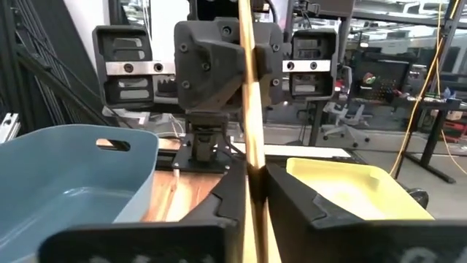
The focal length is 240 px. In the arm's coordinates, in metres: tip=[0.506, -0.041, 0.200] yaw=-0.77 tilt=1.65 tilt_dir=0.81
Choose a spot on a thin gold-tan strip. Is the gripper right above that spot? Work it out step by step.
Thin gold-tan strip: pixel (248, 95)
Going straight down, the gripper lands at: (260, 171)
Error right in the image ≈ -0.009 m
Error up in the image ≈ 0.015 m
Image right, in the arm's axes = (cos(yaw), sin(yaw)) = (cos(-0.77), sin(-0.77)) = (0.718, -0.696)
Image up, in the arm's axes = (-sin(yaw), cos(yaw)) = (0.696, 0.718)
Move = error right × image right + error up × image up = -0.009 × (0.718, -0.696) + 0.015 × (0.696, 0.718) = (0.004, 0.017) m
Target = tip + move = (0.506, -0.041) + (0.004, 0.017) = (0.510, -0.024) m
Distance to move = √(0.004² + 0.017²) = 0.017 m
Lined up (within 0.02 m)? 0.017 < 0.02, so yes
